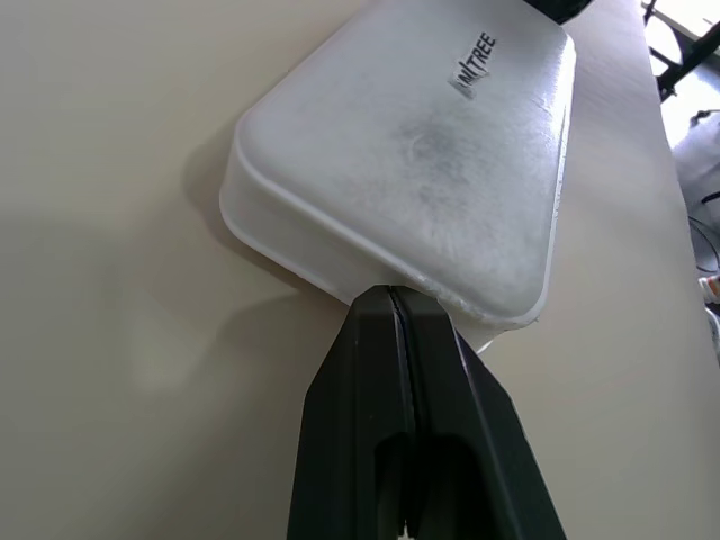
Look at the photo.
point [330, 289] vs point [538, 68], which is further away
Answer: point [538, 68]
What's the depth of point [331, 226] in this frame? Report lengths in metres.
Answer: 0.094 meters
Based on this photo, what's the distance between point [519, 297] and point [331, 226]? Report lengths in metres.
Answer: 0.045 meters
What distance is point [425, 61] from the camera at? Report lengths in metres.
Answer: 0.136 meters
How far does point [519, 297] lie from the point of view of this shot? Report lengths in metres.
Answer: 0.099 meters
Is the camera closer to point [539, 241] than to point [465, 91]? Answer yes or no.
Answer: yes
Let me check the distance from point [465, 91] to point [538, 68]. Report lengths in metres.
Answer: 0.051 meters
